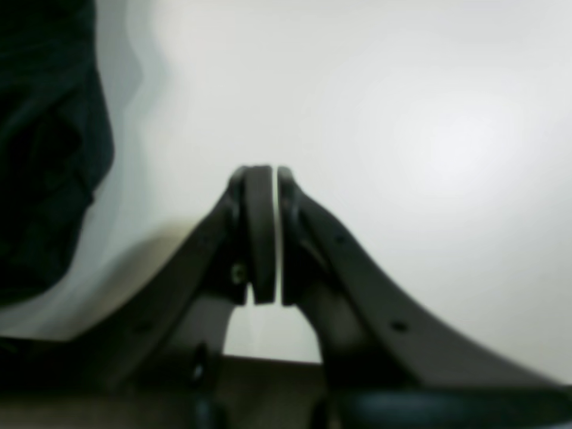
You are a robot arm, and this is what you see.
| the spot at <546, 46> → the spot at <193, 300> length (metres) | 0.211 |
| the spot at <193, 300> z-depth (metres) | 0.064 |
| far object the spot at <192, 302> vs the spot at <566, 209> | spot at <566, 209> |
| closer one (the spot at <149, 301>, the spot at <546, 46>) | spot at <149, 301> |
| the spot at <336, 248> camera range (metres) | 0.080 |
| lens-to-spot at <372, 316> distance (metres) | 0.060 |
